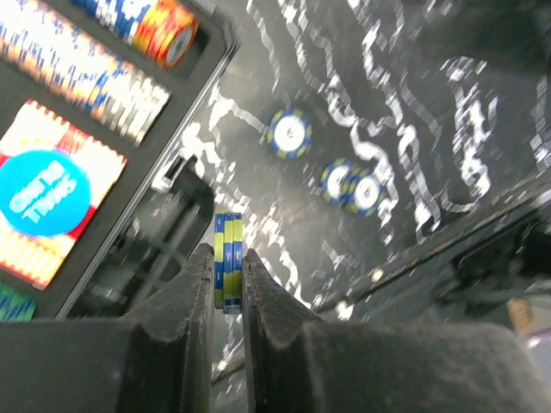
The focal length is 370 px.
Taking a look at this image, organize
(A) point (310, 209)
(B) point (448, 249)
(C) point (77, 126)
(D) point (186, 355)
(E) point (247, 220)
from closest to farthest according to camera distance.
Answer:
(D) point (186, 355) < (C) point (77, 126) < (E) point (247, 220) < (A) point (310, 209) < (B) point (448, 249)

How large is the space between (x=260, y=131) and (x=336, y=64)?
96 millimetres

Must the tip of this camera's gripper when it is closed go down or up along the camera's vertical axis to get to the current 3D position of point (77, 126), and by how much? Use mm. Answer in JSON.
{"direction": "up", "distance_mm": 68}

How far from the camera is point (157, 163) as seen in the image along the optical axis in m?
0.236

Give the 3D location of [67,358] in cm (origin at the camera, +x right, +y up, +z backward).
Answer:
(-1.8, -1.3, -3.0)

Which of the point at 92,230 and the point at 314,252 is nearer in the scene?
the point at 92,230

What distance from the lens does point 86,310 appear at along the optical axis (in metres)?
0.264

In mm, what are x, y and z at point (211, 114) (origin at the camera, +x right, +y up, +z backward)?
(-53, 75, -301)

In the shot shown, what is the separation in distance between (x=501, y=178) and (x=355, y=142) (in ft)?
0.589

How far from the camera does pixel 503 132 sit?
41.7 centimetres

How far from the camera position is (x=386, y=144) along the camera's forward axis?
1.194 ft

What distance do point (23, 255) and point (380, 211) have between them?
0.967ft

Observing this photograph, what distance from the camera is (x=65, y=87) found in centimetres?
20.5

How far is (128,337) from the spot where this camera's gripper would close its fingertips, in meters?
0.111

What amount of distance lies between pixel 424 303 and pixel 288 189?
186mm

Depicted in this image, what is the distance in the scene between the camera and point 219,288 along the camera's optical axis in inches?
5.00

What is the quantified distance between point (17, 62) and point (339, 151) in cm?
25.5

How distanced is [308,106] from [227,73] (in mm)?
77

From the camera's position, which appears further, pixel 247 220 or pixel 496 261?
pixel 496 261

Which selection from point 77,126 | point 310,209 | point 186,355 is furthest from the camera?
point 310,209

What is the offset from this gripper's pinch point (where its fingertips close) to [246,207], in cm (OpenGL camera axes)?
(-0.6, 1.8, -16.6)

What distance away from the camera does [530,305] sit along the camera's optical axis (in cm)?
44.1

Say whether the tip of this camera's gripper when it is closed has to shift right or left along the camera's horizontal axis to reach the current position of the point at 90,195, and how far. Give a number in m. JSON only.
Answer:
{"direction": "left", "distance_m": 0.086}

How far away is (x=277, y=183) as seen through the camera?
0.324 metres

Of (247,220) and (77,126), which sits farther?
(247,220)

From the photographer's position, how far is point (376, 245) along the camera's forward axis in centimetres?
36.3

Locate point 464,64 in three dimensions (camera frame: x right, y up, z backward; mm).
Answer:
(189, 144, -397)
